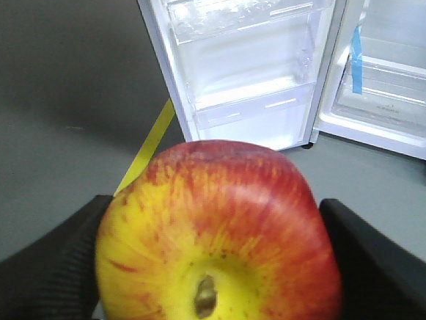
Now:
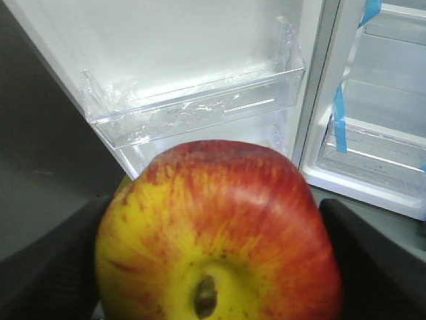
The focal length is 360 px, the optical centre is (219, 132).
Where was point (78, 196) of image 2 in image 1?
[107, 146]
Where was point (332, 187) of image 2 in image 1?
[345, 133]
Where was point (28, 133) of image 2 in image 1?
[57, 93]
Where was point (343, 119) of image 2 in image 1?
[360, 57]
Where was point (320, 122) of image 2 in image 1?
[339, 62]
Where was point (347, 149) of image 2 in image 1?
[363, 88]
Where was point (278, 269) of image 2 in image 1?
moved
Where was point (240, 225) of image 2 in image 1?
moved
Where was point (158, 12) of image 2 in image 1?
out of view
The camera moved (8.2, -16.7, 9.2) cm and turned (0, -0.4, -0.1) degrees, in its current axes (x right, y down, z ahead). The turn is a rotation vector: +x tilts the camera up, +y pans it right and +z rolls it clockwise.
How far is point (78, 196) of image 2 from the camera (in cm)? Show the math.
Match in image 1: (107, 146)
Lens distortion: small
Without the rotation = (107, 146) rotated by (0, 0.4, 0.1) degrees = (110, 146)
Disparity in y = 146 - 196 = -50 px
Pixels from centre = 146 - 132 = 14 px
Depth = (focal length · move down - pixels from centre · move ahead) / disparity = (360 · (-16.7) - 14 · 9.2) / (-50) = (-6012 - 128.8) / (-50) = -6140.8 / (-50) = 122.8 cm
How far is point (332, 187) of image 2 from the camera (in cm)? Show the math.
Match in image 1: (345, 133)
Lens distortion: small
Without the rotation = (345, 133) rotated by (0, 0.4, 0.1) degrees = (348, 133)
Disparity in y = 133 - 187 = -54 px
Pixels from centre = 133 - 132 = 1 px
Depth = (focal length · move down - pixels from centre · move ahead) / disparity = (360 · (-16.7) - 1 · 9.2) / (-54) = (-6012 - 9.2) / (-54) = -6021.2 / (-54) = 111.5 cm
